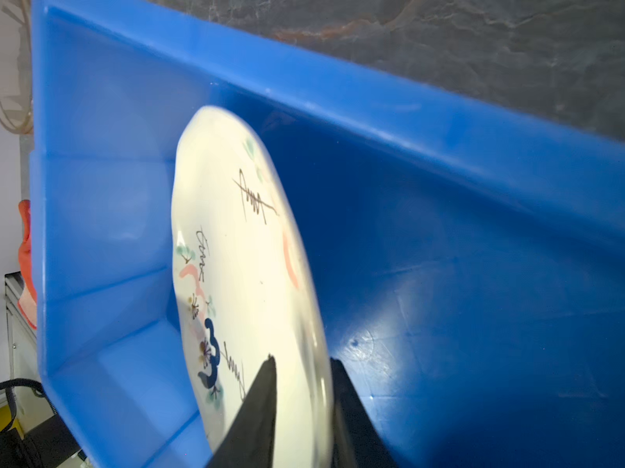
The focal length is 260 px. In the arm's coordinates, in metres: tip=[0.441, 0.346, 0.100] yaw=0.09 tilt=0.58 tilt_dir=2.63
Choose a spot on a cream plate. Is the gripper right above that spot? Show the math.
Cream plate: at (240, 190)
Spot straight below the gripper: (358, 293)
Error right in the image ≈ -0.036 m
Error up in the image ≈ 0.060 m
Image right, in the arm's axes = (cos(yaw), sin(yaw)) = (cos(0.09), sin(0.09)) = (0.996, 0.090)
Image up, in the arm's axes = (-sin(yaw), cos(yaw)) = (-0.090, 0.996)
Move = error right × image right + error up × image up = -0.036 × (0.996, 0.090) + 0.060 × (-0.090, 0.996) = (-0.041, 0.057) m
New position = tip + move = (0.441, 0.346) + (-0.041, 0.057) = (0.400, 0.403) m
Distance to move = √((-0.041)² + 0.057²) = 0.070 m
Lined up (within 0.02 m)? 0.070 ≥ 0.02, so no
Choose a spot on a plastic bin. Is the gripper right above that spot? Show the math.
Plastic bin: at (484, 225)
Spot straight below the gripper: (358, 293)
Error right in the image ≈ 0.061 m
Error up in the image ≈ 0.044 m
Image right, in the arm's axes = (cos(yaw), sin(yaw)) = (cos(0.09), sin(0.09)) = (0.996, 0.090)
Image up, in the arm's axes = (-sin(yaw), cos(yaw)) = (-0.090, 0.996)
Move = error right × image right + error up × image up = 0.061 × (0.996, 0.090) + 0.044 × (-0.090, 0.996) = (0.057, 0.049) m
New position = tip + move = (0.441, 0.346) + (0.057, 0.049) = (0.498, 0.395) m
Distance to move = √(0.057² + 0.049²) = 0.075 m
Lined up (within 0.02 m)? 0.075 ≥ 0.02, so no
